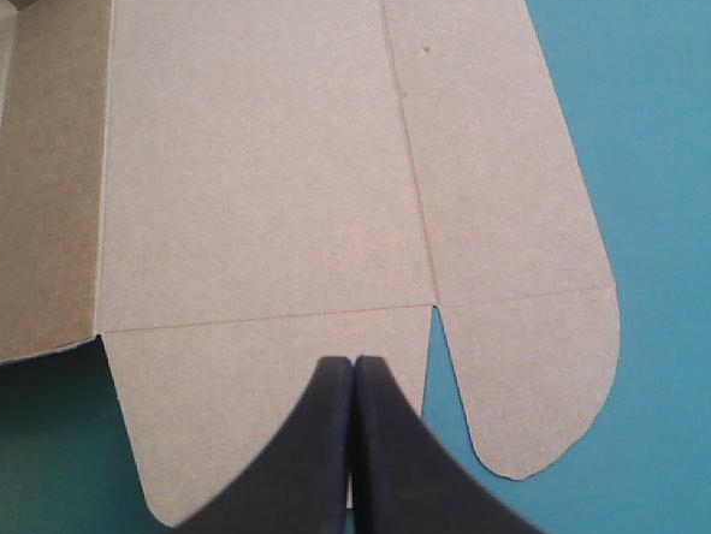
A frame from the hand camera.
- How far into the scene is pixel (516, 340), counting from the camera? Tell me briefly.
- The distance from the camera to pixel (516, 340) is 325 mm.
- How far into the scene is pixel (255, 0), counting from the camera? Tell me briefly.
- The distance from the camera to pixel (255, 0) is 424 mm.
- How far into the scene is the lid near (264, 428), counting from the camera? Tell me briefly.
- The distance from the camera to the lid near (264, 428) is 291 mm.
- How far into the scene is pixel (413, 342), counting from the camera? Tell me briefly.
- The distance from the camera to pixel (413, 342) is 324 mm.
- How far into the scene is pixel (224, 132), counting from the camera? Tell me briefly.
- The distance from the camera to pixel (224, 132) is 372 mm.
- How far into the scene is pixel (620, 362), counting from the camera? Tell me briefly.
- The distance from the camera to pixel (620, 362) is 319 mm.
